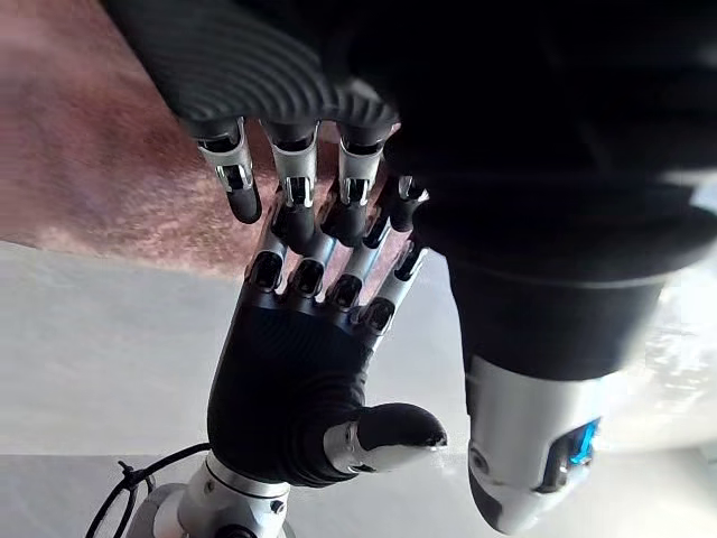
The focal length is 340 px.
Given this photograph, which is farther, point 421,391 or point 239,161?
point 421,391

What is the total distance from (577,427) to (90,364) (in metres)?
0.443

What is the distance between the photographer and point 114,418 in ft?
1.570

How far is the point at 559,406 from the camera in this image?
7.2 cm

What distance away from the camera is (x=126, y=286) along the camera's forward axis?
272mm

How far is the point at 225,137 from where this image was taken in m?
0.116

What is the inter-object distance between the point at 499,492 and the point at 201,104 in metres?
0.127

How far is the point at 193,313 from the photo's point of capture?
0.312 metres

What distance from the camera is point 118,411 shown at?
0.462m

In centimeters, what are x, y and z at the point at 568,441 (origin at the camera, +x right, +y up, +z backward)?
(4.6, -3.7, -7.7)

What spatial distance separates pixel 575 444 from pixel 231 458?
0.431 feet

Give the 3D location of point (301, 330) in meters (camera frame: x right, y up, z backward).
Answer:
(-0.028, -0.022, -0.145)

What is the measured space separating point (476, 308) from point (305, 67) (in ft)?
0.192

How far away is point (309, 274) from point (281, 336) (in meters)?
0.036

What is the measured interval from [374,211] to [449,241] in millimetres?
112

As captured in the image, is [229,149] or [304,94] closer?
[304,94]

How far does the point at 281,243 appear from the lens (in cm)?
16.3

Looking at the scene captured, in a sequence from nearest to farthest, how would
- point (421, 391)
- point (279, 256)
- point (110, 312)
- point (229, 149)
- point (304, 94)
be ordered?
point (304, 94) → point (229, 149) → point (279, 256) → point (110, 312) → point (421, 391)

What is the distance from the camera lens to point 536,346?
6.6cm

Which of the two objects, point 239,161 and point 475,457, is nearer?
point 475,457

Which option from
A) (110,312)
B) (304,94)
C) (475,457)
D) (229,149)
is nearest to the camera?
(304,94)

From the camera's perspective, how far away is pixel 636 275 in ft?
0.150

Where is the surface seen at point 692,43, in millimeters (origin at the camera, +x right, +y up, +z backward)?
(36, 26, -36)
